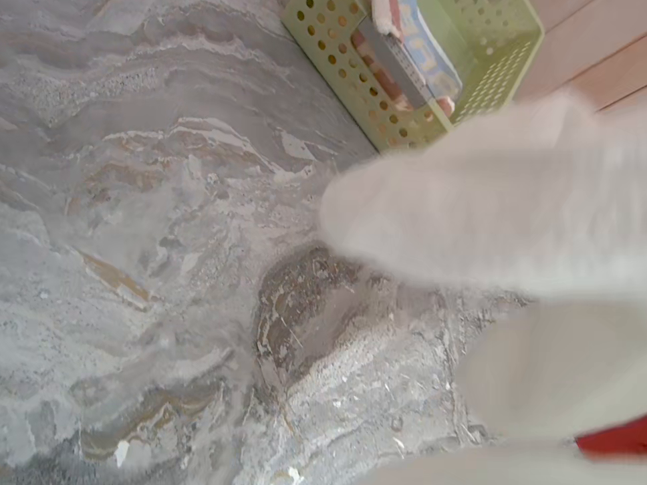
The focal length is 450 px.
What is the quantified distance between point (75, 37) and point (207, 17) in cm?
11.0

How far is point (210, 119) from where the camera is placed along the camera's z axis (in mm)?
345

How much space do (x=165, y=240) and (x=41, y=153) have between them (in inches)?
3.42

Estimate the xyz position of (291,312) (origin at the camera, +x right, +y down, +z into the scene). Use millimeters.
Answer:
(-26, 51, 340)

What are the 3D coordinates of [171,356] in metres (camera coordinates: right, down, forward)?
(-0.097, 0.068, 0.278)

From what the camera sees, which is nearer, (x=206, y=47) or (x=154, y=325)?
(x=154, y=325)

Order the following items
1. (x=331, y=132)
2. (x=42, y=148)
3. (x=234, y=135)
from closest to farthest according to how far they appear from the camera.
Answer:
(x=42, y=148), (x=234, y=135), (x=331, y=132)

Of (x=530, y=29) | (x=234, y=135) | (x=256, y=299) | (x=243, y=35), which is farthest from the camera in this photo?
(x=530, y=29)

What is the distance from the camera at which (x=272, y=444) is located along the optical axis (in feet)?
0.988

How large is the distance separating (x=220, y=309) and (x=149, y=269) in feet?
0.178

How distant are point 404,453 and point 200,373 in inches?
7.34

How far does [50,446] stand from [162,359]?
0.235 ft

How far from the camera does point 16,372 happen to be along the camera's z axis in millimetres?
228

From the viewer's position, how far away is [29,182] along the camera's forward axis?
25.8cm

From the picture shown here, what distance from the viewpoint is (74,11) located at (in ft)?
0.999

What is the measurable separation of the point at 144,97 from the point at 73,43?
5.3 centimetres

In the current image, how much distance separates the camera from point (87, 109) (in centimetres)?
29.1

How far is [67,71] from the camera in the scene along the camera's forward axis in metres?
0.290

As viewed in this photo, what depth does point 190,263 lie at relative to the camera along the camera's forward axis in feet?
0.995

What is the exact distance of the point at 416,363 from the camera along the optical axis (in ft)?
1.322

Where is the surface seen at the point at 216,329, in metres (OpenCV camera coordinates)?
(-0.074, 0.056, 0.301)

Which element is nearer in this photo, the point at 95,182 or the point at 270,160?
the point at 95,182

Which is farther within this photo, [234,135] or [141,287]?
[234,135]
